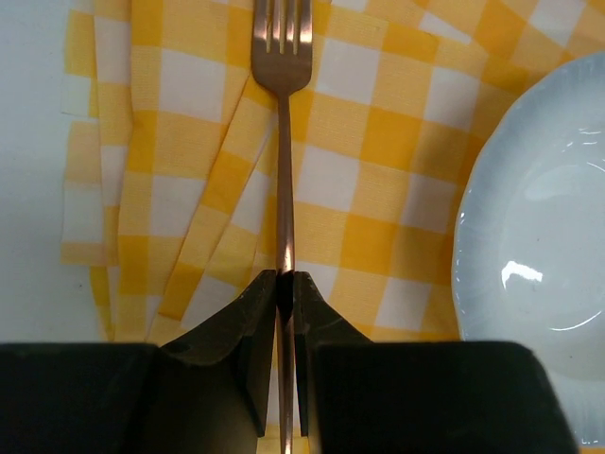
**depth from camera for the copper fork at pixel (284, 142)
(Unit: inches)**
Approx. 6.1 inches.

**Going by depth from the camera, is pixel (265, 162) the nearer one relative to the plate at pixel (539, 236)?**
Yes.

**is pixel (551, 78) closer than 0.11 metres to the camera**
No.

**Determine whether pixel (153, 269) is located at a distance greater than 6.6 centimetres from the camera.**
Yes.

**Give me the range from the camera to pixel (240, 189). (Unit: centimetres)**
Approx. 15.7 centimetres.

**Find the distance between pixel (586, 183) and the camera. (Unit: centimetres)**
Approx. 19.1 centimetres.

